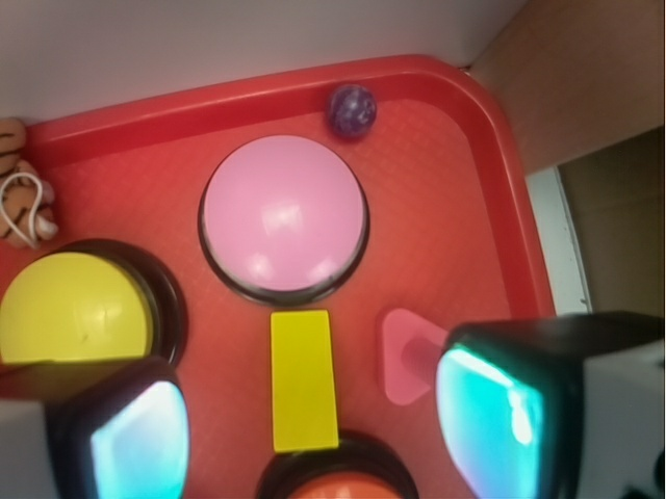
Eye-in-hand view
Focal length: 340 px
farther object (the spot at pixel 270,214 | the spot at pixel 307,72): the spot at pixel 307,72
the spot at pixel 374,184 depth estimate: 18 cm
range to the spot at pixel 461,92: 18 cm
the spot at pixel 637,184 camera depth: 16 cm
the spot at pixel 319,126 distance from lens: 18 cm
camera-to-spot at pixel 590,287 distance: 20 cm
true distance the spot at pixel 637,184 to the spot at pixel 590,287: 7 cm
